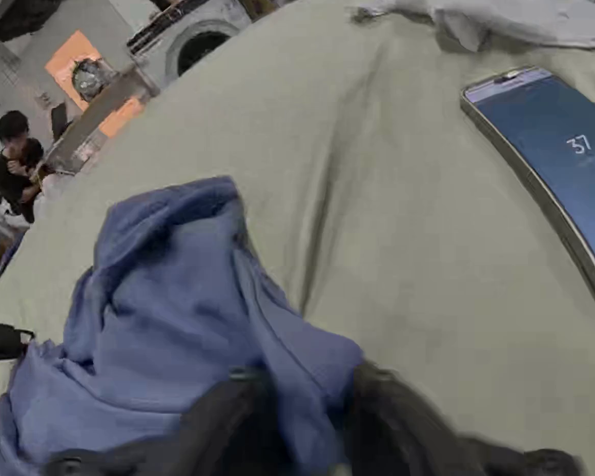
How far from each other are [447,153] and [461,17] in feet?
0.450

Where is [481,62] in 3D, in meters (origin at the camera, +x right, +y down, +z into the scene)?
(0.137, -0.132, 0.164)

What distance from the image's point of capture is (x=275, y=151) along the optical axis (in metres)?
0.220

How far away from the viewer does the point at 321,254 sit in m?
0.151

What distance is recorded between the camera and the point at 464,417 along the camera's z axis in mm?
80

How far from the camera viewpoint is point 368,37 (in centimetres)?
26.9

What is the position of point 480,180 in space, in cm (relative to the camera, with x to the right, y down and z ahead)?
(8.9, -2.8, 12.2)

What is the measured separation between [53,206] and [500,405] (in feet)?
3.828

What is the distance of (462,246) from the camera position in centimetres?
11.2

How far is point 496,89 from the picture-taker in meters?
0.136

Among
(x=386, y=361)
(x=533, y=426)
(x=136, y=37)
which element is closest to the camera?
(x=533, y=426)

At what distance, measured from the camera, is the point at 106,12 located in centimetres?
377.9

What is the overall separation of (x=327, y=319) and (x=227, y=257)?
56 mm

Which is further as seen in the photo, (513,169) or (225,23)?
(225,23)

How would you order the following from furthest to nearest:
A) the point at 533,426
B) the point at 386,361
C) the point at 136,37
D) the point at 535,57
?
the point at 136,37, the point at 535,57, the point at 386,361, the point at 533,426

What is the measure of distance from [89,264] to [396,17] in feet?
1.567

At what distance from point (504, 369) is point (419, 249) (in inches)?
2.47

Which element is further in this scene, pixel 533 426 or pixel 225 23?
pixel 225 23

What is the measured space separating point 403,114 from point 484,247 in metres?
0.109

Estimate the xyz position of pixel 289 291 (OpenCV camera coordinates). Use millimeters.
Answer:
(-4, 26, 137)

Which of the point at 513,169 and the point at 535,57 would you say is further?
the point at 535,57

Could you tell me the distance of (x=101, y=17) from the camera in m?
3.805

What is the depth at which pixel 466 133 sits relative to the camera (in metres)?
0.140
